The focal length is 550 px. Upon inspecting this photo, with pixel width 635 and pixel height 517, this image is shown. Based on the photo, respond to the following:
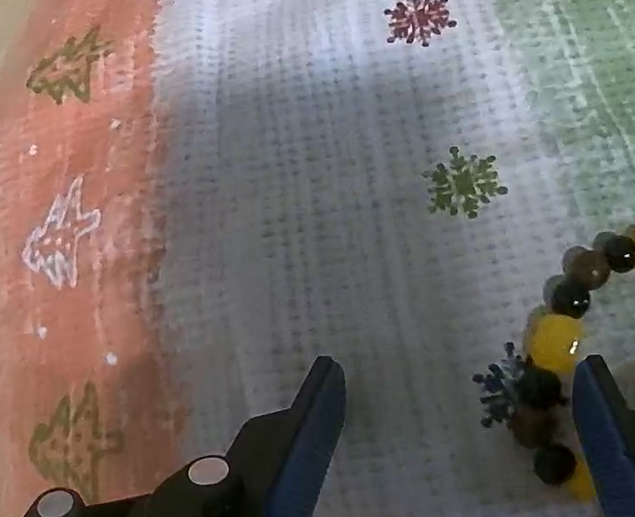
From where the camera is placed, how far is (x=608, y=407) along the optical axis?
0.087 m

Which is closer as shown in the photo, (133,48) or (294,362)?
(294,362)

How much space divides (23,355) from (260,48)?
5.13 inches

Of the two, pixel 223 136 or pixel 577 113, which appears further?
pixel 223 136

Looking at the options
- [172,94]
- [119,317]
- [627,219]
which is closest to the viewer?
[627,219]

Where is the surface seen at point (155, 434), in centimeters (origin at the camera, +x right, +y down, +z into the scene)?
(-4.7, 4.8, 14.3)

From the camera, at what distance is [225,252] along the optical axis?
0.154m

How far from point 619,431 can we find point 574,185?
0.077 m

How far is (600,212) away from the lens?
0.131 m

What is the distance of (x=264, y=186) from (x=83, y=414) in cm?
8.9

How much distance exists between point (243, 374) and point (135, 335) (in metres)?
0.037

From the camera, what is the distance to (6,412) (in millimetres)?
160

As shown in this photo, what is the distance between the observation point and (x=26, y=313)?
0.168 m

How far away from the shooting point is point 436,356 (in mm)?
131

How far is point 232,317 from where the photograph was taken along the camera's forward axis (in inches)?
5.80

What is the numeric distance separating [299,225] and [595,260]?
80mm

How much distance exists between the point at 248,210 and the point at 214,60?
0.060 m

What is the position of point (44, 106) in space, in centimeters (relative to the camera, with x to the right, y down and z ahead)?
(-11.4, -5.8, 19.5)

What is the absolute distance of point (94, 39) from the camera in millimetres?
200

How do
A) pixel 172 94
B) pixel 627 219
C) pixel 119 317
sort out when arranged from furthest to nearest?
pixel 172 94
pixel 119 317
pixel 627 219

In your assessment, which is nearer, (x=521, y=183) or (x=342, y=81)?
(x=521, y=183)

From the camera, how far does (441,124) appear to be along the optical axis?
150 millimetres

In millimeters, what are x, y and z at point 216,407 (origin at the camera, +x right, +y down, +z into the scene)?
(-28, 39, 140)
